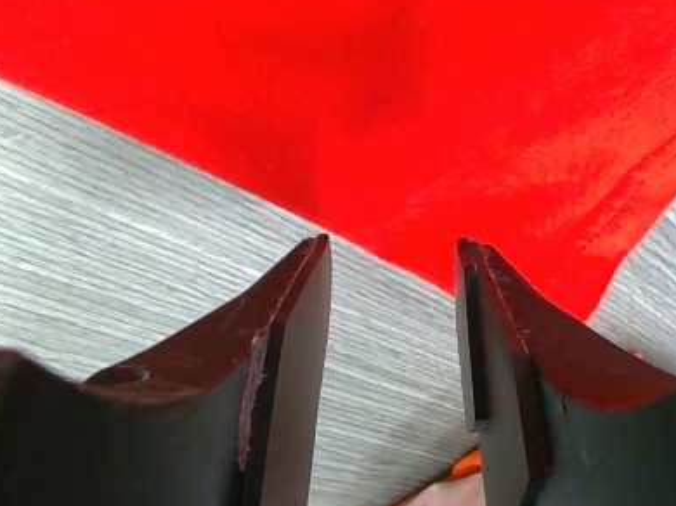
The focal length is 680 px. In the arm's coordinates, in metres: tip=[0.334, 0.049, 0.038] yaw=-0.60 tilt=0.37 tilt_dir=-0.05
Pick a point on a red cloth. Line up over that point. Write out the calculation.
Red cloth: pixel (434, 0)
Spot straight below the gripper: (367, 188)
Offset right in the image ≈ 0.016 m
Offset up in the image ≈ 0.048 m
Image right, in the arm's axes = (cos(yaw), sin(yaw)) = (cos(-0.60), sin(-0.60)) = (0.825, -0.565)
Image up, in the arm's axes = (-sin(yaw), cos(yaw)) = (0.565, 0.825)
Move = offset right × image right + offset up × image up = 0.016 × (0.825, -0.565) + 0.048 × (0.565, 0.825) = (0.040, 0.031) m
Goal = tip + move = (0.334, 0.049) + (0.040, 0.031) = (0.374, 0.080) m
Length of the move = √(0.040² + 0.031²) = 0.051 m
Already lined up (within 0.02 m)? 0.051 ≥ 0.02, so no
